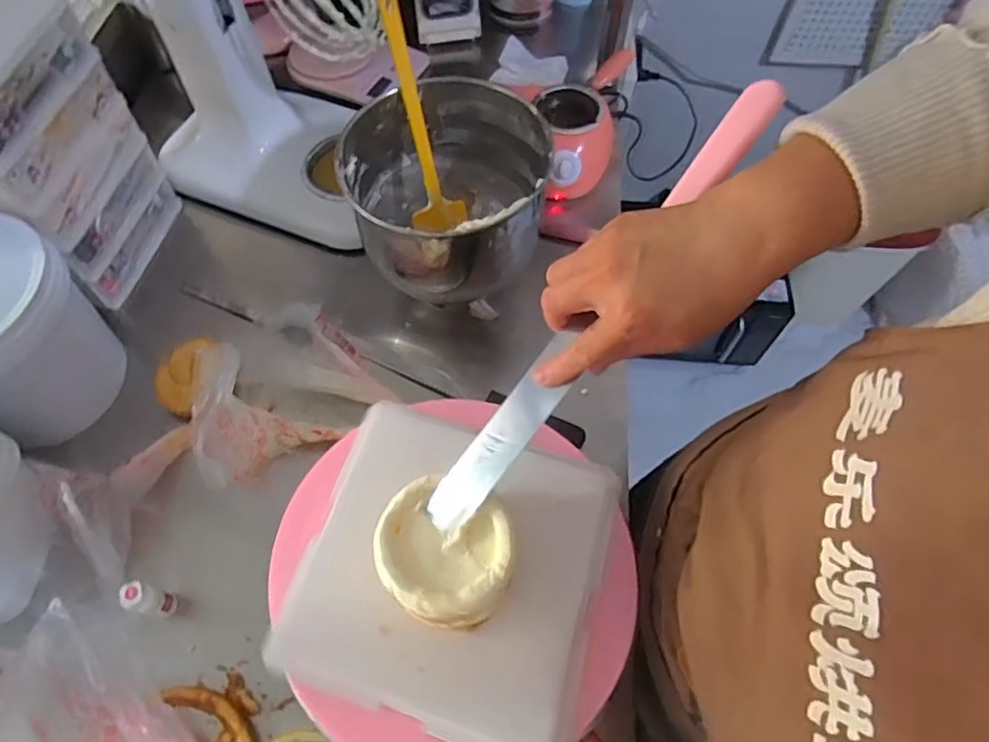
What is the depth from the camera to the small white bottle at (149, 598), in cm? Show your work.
Opposite edges: (119, 591), (177, 613)
Physical size across the line of sight ~ 5.9 cm
Size in pixels = sqrt((177 - 119)**2 + (613 - 591)**2) = 62 px
Focal length ~ 610 px
Distance = focal length * physical size / size in pixels = 610 * 5.9 / 62 = 58.0 cm
